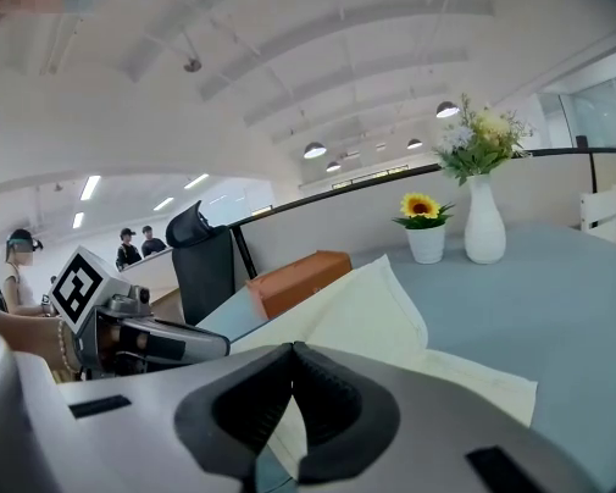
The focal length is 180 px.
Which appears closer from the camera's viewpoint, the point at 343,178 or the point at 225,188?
the point at 225,188

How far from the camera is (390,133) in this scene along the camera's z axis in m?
4.871

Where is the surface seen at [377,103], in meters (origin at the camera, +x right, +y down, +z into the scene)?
(1.723, -3.472, 3.721)

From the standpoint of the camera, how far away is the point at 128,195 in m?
3.258

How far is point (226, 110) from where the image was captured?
3129mm

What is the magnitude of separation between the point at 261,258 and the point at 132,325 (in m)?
0.718

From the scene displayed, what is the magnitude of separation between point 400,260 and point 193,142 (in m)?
3.596

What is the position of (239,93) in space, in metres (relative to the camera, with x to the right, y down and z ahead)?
(-1.260, -2.963, 2.815)

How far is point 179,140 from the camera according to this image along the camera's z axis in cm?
236.2

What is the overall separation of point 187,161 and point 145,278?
2.311m

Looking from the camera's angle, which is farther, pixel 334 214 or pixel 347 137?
pixel 347 137

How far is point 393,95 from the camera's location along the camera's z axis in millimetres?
3553

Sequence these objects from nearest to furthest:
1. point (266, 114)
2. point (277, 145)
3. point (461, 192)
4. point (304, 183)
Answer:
point (461, 192), point (266, 114), point (277, 145), point (304, 183)

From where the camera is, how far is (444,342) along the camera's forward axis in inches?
8.01

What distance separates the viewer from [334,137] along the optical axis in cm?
490.4

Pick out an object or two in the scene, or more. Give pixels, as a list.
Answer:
- white vase (483, 222)

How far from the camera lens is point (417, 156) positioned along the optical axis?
4.902 meters

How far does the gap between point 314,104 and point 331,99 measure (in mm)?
399
